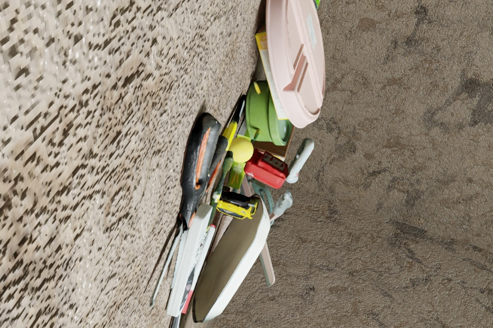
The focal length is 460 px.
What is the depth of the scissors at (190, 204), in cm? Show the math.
Edge pixels: (204, 113), (153, 306)
True size across the line of sight ≈ 21.5 cm
Size in pixels = √((204 - 153)² + (306 - 113)²) = 200 px
Depth = focal length × true size / size in pixels = 460 × 21.5 / 200 = 49.5 cm
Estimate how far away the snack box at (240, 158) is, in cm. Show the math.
Edge pixels: (246, 135), (229, 187)
True size across the line of sight ≈ 10.3 cm
Size in pixels = √((246 - 229)² + (187 - 135)²) = 55 px
Depth = focal length × true size / size in pixels = 460 × 10.3 / 55 = 86.1 cm
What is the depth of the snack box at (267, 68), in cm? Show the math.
Edge pixels: (259, 31), (282, 120)
True size across the line of sight ≈ 13.8 cm
Size in pixels = √((282 - 259)² + (120 - 31)²) = 92 px
Depth = focal length × true size / size in pixels = 460 × 13.8 / 92 = 69.0 cm
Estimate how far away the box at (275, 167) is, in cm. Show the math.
Edge pixels: (244, 168), (310, 154)
True size across the line of sight ≈ 12.6 cm
Size in pixels = √((310 - 244)² + (168 - 154)²) = 67 px
Depth = focal length × true size / size in pixels = 460 × 12.6 / 67 = 86.5 cm
